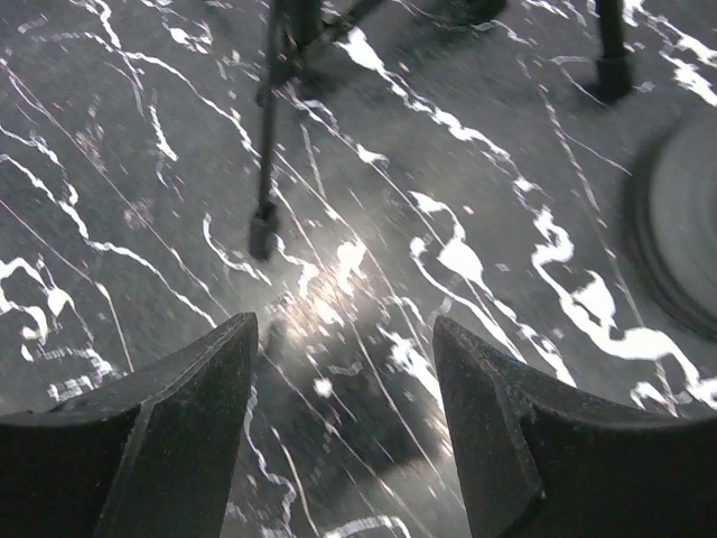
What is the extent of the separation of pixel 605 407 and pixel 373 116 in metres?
0.161

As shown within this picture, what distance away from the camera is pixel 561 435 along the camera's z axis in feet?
0.206

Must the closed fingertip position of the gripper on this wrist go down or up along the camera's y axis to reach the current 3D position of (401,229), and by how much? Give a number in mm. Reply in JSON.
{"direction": "up", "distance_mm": 37}

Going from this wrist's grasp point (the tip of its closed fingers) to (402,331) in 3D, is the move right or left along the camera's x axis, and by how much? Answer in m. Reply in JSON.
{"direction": "right", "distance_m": 0.024}

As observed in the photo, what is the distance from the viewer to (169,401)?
0.078 metres

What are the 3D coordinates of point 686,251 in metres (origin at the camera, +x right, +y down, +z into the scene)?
(0.140, -0.009, 0.181)

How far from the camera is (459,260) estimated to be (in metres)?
0.191

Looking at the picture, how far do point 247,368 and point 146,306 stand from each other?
2.81 inches

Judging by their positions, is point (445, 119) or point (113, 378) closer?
point (113, 378)

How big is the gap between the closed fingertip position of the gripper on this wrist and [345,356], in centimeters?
3.8

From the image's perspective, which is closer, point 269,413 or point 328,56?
point 269,413

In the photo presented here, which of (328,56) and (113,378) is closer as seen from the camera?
(113,378)

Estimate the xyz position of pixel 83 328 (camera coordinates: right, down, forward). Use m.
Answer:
(-0.112, 0.024, 0.182)

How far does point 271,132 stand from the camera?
19.7 centimetres

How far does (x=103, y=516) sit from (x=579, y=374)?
182 millimetres

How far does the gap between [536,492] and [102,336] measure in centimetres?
17.4

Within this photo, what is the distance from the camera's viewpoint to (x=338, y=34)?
192mm

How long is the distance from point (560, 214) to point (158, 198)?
0.585 ft

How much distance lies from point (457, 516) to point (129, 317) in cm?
15.8

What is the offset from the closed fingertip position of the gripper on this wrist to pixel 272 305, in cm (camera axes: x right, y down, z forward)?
(-3.1, -0.4, 3.6)

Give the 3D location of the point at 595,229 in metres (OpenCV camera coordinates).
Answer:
(0.110, -0.019, 0.195)

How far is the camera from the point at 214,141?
0.196 metres

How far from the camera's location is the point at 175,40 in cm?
20.3

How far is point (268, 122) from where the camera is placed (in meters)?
0.196

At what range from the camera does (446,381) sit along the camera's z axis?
134 millimetres
